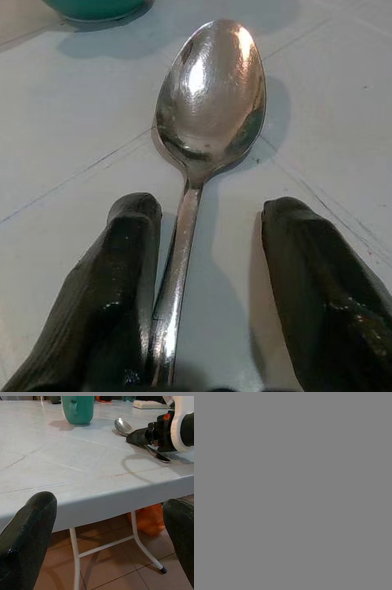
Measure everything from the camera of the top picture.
distance camera to the spoon @ column 206, row 123:
0.123 m.
depth to the spot at column 194, row 23:
0.179 m.
farther from lens, the spot at column 13, row 313 or the spot at column 123, row 291:
The spot at column 13, row 313.
depth at the spot at column 320, row 167:
0.122 m.
